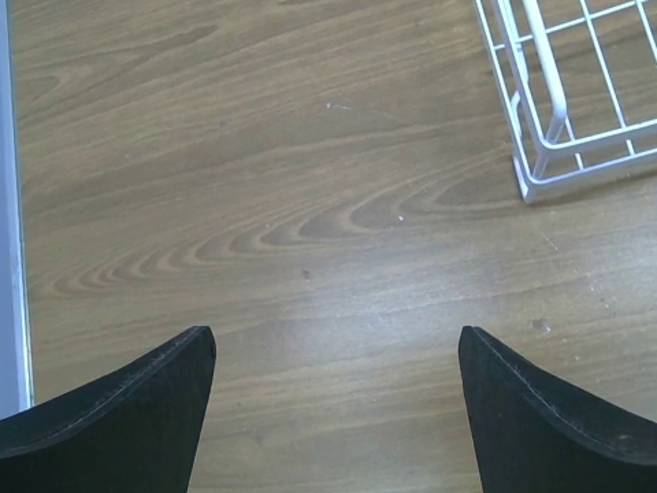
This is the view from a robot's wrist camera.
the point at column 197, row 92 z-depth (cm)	40.2
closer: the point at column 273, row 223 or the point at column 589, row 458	point at column 589, row 458
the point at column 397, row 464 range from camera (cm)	32.4
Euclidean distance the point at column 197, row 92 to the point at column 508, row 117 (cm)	22.1
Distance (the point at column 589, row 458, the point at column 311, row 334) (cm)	29.1
